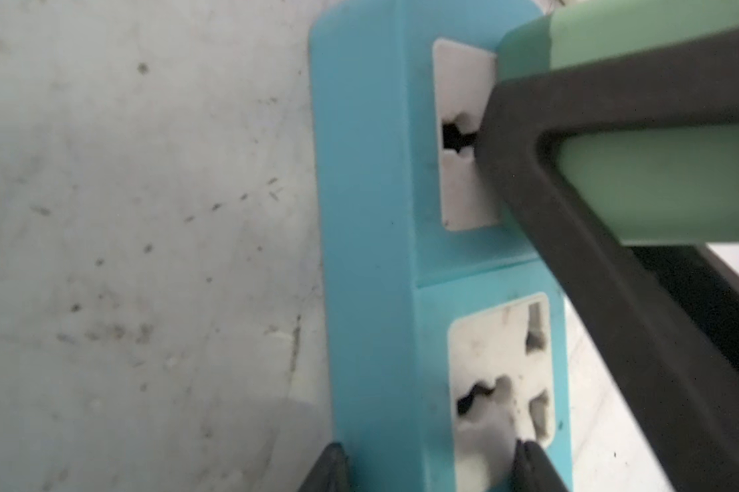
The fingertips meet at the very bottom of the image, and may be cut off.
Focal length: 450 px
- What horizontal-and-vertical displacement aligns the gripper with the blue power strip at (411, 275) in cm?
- 0.3 centimeters to the left and 4.3 centimeters up to line up with the blue power strip at (411, 275).
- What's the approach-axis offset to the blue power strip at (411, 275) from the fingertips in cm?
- Around 0.6 centimeters to go.
